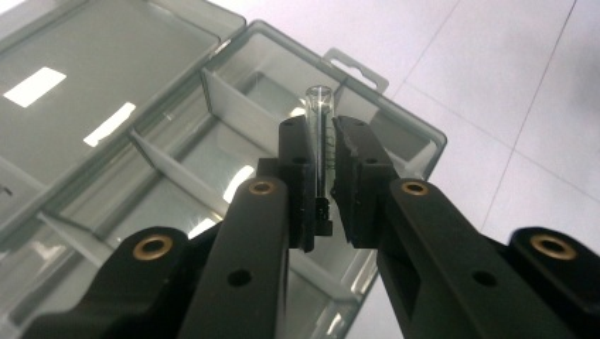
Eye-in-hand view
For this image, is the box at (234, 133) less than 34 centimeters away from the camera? yes
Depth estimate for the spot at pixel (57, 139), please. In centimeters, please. 17.5 centimeters
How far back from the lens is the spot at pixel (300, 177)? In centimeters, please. 8.6 centimeters
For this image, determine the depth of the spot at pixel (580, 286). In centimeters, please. 5.3 centimeters
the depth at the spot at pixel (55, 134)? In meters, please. 0.176 meters
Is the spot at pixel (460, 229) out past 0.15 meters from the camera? no
